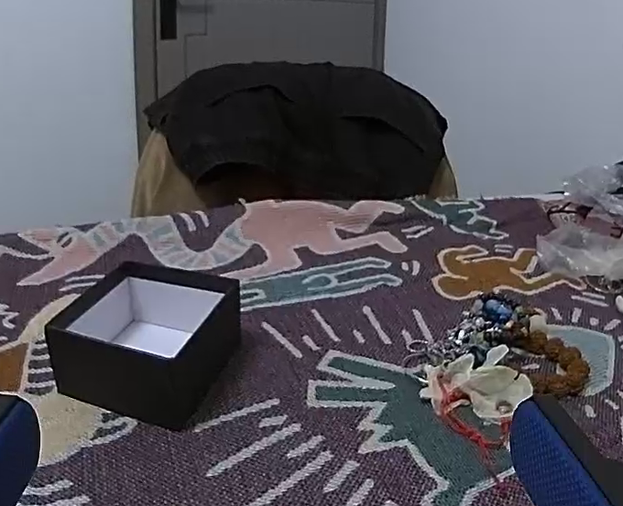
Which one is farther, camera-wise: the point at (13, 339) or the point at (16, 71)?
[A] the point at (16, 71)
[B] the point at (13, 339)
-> [A]
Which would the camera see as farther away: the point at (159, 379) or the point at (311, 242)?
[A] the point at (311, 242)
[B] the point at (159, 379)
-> [A]
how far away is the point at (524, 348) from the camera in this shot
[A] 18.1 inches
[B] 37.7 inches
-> [A]
